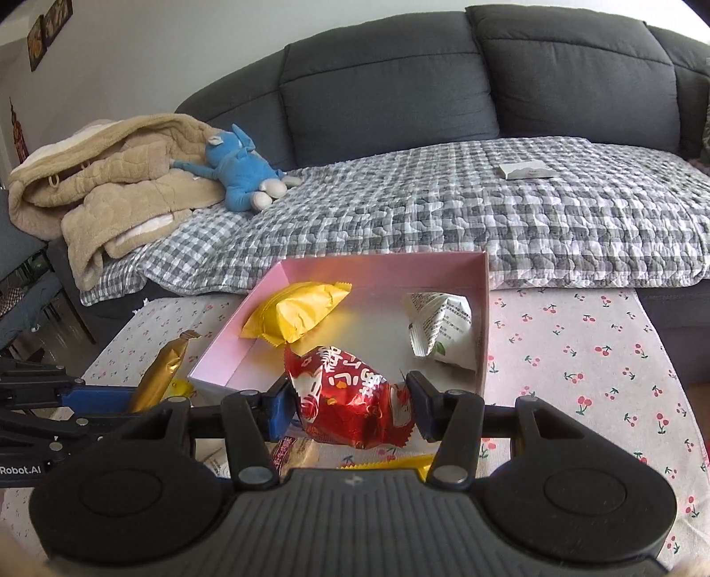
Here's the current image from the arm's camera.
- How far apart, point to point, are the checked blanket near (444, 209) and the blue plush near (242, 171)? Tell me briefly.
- Best guess: 55.1 cm.
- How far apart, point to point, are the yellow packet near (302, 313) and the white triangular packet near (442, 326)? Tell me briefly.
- Best guess: 14.3 cm.
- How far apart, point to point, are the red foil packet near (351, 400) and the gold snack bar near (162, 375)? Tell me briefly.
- Best guess: 11.5 cm.
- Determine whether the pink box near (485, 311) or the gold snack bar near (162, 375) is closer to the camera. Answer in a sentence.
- The gold snack bar is in front.
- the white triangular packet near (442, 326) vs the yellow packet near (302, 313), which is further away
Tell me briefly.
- The yellow packet, I'd say.
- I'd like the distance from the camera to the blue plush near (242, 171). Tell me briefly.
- Depth: 72.7 cm.
